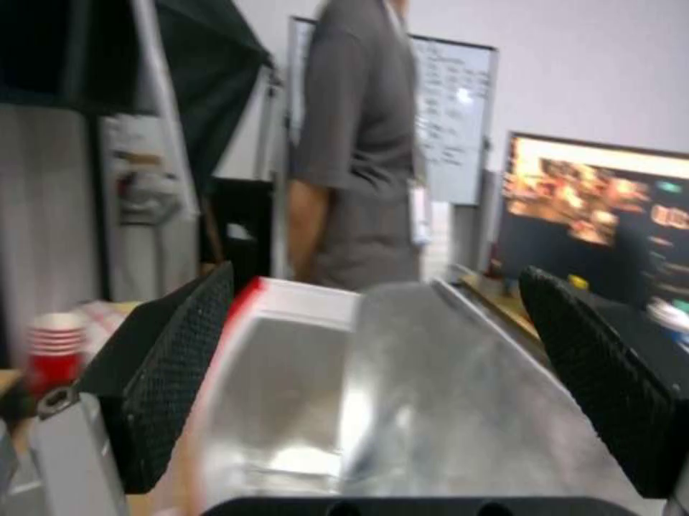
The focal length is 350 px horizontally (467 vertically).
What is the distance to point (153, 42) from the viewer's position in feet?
3.046

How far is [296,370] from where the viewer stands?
0.344 metres

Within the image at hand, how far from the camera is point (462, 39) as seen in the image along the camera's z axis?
2.498m

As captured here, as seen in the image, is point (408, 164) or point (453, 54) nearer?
point (408, 164)

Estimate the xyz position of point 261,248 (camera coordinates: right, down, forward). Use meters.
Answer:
(-0.620, -0.062, 2.606)

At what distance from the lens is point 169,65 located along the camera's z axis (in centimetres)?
96.8

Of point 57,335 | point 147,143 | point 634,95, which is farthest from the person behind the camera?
point 634,95

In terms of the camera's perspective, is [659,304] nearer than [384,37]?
No

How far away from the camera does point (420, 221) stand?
781mm

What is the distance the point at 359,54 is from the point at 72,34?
617mm

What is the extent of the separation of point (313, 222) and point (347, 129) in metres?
0.153

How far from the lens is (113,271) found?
119.3 cm

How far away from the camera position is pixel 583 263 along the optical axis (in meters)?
1.098

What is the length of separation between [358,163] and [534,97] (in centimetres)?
246.4

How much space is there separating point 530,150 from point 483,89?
1.678 metres

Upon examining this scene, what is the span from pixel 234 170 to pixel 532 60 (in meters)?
2.266

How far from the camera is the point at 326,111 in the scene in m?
0.640

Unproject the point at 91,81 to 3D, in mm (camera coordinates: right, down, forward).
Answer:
(-589, -312, 803)

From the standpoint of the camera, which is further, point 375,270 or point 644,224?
point 644,224

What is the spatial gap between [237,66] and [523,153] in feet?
2.938

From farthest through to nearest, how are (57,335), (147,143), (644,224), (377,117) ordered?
(147,143) > (644,224) > (57,335) > (377,117)

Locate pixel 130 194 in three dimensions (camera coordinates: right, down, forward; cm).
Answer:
(-96.3, -21.9, 155.6)

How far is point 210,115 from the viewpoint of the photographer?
1.057 metres
